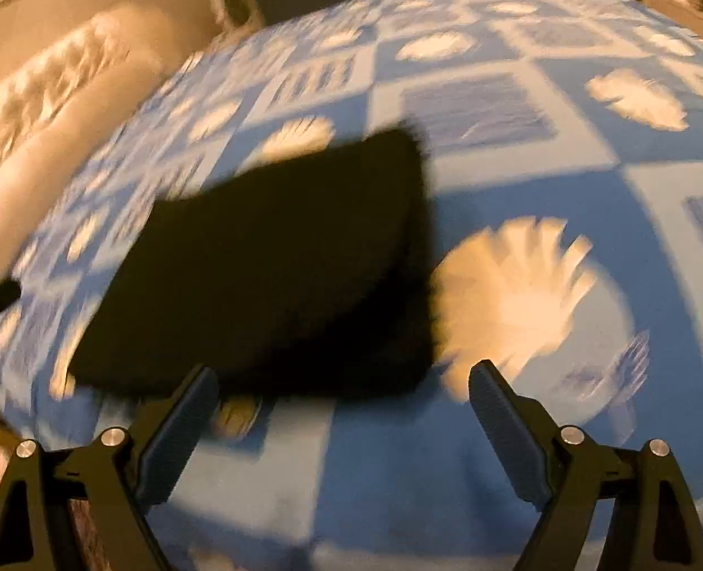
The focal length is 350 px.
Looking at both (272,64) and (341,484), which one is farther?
(272,64)

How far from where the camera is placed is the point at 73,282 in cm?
43.0

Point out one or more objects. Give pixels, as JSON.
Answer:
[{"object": "pants", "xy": [276, 267]}]

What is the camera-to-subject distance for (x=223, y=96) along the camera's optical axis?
2.266ft

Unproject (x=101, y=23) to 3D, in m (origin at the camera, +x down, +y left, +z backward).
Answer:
(-1.234, 1.186, -0.950)

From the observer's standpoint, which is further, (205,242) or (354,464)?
(205,242)

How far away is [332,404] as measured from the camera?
0.627 feet

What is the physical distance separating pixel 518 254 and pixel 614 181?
11.6 centimetres

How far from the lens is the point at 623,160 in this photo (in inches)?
8.39

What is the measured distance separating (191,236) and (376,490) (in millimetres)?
229

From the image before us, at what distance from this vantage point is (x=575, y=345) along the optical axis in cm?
16.2

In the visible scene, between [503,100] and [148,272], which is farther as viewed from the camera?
[503,100]

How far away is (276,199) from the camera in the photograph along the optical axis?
0.228 m

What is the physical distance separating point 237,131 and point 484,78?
37.7 cm

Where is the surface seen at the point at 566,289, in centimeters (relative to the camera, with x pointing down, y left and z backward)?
(0.4, -13.1, -18.2)

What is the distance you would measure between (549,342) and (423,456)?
9.2cm

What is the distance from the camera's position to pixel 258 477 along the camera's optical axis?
0.578 feet

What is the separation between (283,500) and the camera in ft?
0.537
